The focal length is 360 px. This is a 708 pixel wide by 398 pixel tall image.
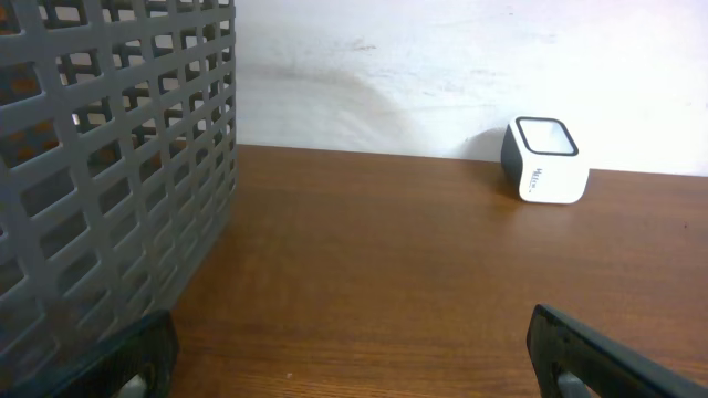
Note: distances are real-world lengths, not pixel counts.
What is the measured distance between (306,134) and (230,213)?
24.7cm

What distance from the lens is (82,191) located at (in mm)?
173

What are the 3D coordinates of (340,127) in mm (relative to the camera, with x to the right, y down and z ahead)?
(-25, -124, 621)

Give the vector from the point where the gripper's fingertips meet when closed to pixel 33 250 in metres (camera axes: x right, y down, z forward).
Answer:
(-0.136, -0.012, 0.056)

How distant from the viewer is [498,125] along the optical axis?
0.592 metres

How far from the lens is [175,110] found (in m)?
0.264

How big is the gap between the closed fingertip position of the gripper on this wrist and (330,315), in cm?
23.1

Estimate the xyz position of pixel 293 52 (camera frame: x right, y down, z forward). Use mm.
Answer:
(-96, -233, 566)

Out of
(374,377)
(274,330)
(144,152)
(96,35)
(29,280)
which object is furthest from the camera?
(274,330)

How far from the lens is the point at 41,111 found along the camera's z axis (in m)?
0.147

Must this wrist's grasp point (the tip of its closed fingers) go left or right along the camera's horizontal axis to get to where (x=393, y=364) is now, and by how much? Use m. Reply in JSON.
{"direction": "right", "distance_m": 0.031}

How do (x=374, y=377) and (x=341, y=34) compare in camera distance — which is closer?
(x=374, y=377)

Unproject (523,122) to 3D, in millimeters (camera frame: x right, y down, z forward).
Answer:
(252, -116, 533)

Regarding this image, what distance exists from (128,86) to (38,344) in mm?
136

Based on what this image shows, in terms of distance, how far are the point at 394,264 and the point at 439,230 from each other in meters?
0.090

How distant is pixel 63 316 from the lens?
0.174 metres

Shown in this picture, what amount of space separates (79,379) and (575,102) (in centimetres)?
66.5

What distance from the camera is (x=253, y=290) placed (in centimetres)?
33.8

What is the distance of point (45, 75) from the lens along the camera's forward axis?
148 millimetres

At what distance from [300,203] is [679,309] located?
41.5 centimetres

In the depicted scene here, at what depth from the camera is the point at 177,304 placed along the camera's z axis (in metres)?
0.317

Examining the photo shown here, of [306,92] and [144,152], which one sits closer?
[144,152]

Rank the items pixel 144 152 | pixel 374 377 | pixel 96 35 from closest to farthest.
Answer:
pixel 96 35
pixel 144 152
pixel 374 377

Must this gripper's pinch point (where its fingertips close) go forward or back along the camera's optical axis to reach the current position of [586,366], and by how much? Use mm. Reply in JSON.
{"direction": "back", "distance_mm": 23}

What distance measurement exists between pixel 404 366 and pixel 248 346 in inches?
4.86

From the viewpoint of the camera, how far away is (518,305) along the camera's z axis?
33.3 cm

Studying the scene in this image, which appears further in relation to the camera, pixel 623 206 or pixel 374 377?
pixel 623 206
